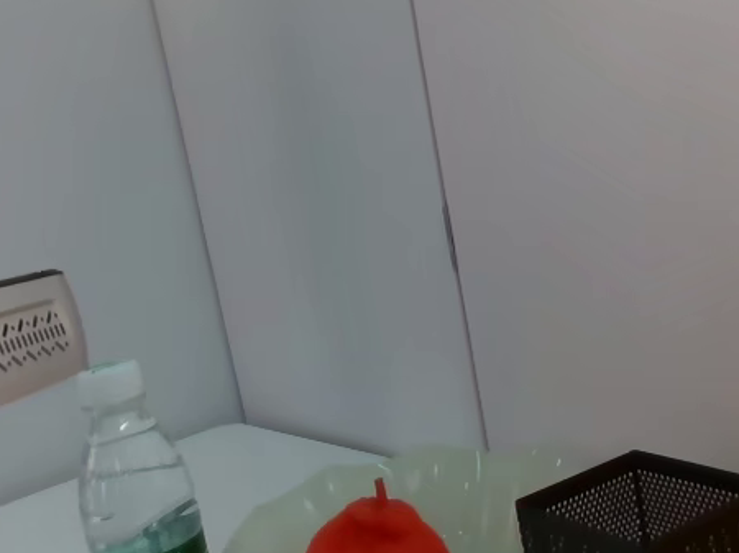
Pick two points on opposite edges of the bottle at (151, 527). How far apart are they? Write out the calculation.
Actual size ≈ 6.0 cm
Edges: (88, 542), (201, 516)
Size in pixels = √((201 − 88)² + (542 − 516)²) = 116 px
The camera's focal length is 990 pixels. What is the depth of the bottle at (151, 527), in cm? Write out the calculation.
Depth = focal length × actual size / size in pixels = 990 × 6.0 / 116 = 51.2 cm
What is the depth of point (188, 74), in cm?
99.5
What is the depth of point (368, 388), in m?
0.872
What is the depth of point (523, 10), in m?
0.609
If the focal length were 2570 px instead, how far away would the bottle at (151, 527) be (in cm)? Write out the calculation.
Depth = focal length × actual size / size in pixels = 2570 × 6.0 / 116 = 132.9 cm
